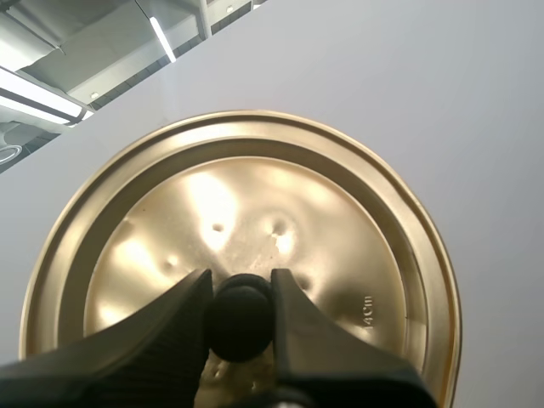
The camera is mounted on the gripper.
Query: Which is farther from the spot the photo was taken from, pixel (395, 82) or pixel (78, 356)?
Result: Pixel (395, 82).
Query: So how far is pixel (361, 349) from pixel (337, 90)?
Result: About 276 mm.
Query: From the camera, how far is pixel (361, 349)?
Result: About 66 mm.
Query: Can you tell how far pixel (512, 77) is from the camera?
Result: About 299 mm.
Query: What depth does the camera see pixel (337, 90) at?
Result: About 304 mm.
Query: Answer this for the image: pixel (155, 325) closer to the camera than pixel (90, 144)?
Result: Yes.
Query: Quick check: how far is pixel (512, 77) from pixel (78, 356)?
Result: About 376 mm.
